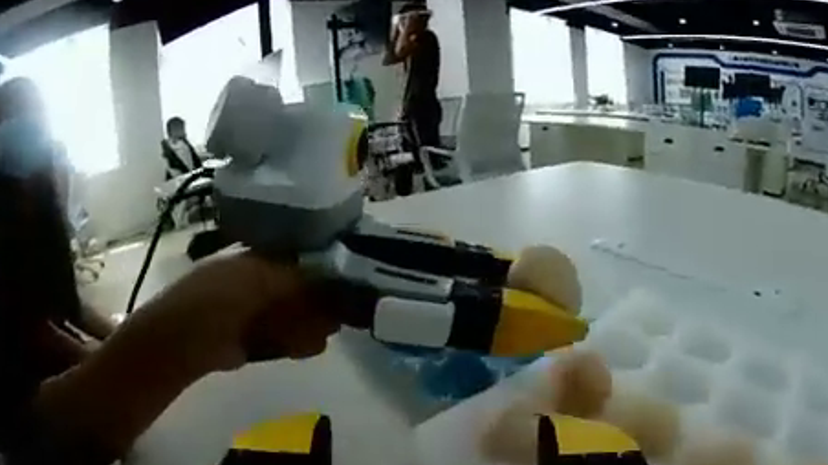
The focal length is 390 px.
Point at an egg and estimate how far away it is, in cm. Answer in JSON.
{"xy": [543, 271], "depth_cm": 18.3}
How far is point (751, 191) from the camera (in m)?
2.05
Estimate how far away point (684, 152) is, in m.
2.21
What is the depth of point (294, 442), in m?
0.09
